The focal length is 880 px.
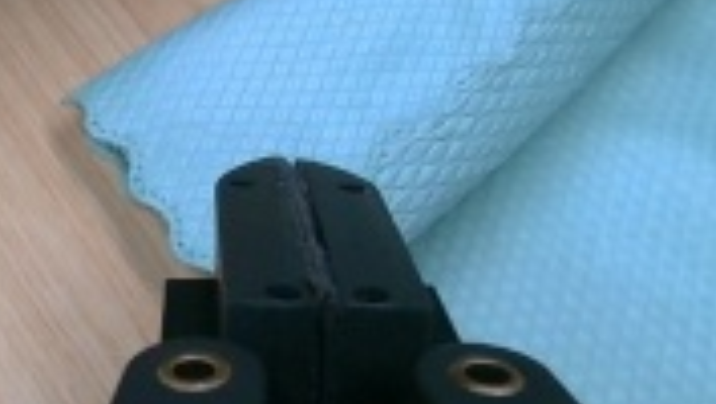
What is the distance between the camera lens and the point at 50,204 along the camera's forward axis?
14.4cm

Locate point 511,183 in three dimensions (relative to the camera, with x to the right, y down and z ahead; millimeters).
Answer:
(24, -3, 146)

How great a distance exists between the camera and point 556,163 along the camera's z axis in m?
0.151

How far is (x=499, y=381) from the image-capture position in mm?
76

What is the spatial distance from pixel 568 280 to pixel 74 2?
0.365 feet

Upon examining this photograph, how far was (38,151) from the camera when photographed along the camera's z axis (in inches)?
5.93

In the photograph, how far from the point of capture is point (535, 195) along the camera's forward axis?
5.70 inches

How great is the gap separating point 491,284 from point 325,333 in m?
0.056

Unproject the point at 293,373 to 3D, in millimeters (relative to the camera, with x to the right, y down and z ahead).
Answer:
(-6, 15, 79)

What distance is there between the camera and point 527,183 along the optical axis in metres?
0.146

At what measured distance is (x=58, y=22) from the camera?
0.561 feet

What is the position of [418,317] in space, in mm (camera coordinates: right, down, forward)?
(5, 10, 79)

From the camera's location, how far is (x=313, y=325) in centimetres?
7.9

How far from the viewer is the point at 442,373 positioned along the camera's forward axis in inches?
2.92
